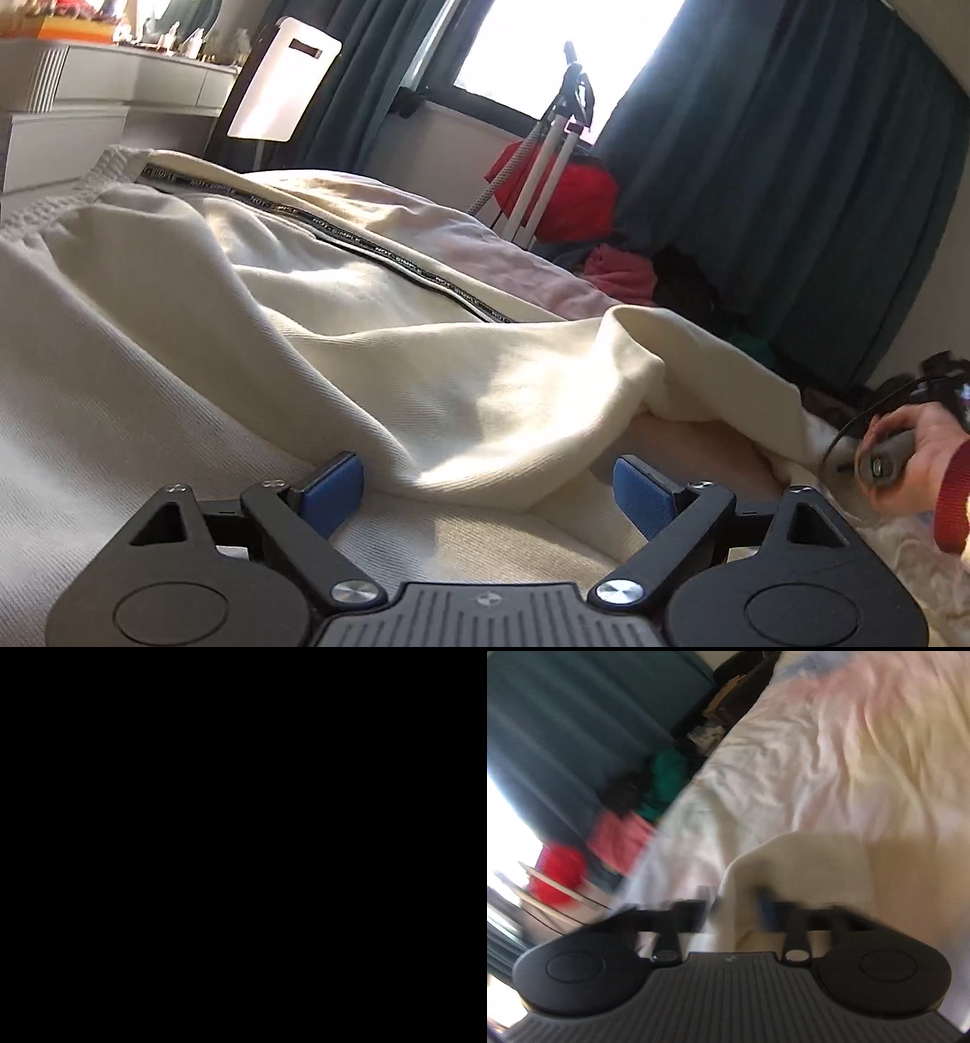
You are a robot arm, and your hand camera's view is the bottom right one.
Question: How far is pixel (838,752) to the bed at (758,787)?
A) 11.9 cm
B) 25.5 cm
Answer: A) 11.9 cm

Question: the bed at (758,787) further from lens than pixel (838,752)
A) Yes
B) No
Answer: A) Yes

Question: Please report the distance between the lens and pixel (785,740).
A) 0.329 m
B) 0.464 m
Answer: A) 0.329 m

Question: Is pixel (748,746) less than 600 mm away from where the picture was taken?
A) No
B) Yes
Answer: B) Yes

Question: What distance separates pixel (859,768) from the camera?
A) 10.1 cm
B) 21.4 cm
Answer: B) 21.4 cm

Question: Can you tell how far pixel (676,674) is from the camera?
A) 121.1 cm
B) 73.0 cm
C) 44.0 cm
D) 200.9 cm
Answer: A) 121.1 cm

